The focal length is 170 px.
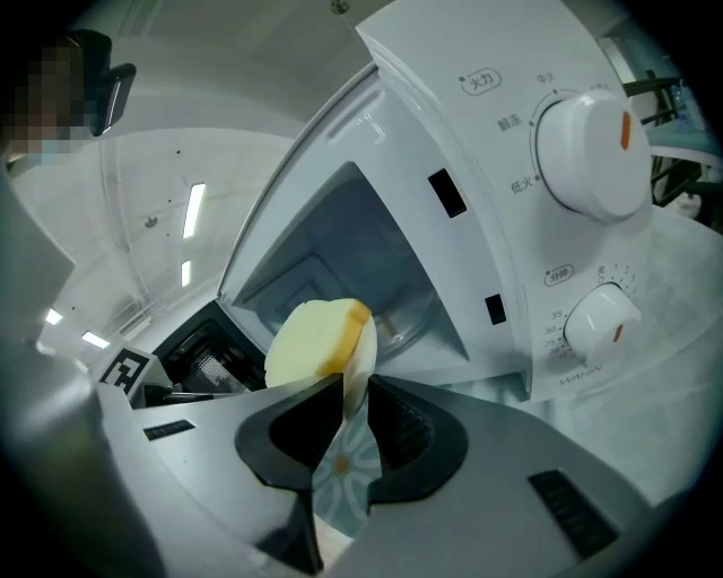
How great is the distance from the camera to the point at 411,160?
70 mm

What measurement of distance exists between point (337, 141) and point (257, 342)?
0.997ft

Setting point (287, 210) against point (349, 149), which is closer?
point (349, 149)

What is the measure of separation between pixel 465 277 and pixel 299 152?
4.97 inches

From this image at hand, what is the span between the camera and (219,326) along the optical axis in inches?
9.24

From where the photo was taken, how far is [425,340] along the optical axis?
0.601 ft

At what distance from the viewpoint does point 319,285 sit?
0.44m

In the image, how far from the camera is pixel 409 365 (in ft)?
0.58

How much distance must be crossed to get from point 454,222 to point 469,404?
88 millimetres

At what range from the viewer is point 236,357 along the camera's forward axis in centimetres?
24.2

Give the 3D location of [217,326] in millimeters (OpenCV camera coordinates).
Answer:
(-230, 59, 232)

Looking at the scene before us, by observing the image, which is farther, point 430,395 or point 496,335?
point 496,335

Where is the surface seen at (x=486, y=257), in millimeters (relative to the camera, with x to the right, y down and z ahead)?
(72, -18, 83)

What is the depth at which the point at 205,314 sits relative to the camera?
22.2 centimetres

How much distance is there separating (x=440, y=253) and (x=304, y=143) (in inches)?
4.07

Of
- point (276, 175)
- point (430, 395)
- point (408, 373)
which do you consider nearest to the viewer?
point (430, 395)

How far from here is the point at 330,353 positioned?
11.9 cm
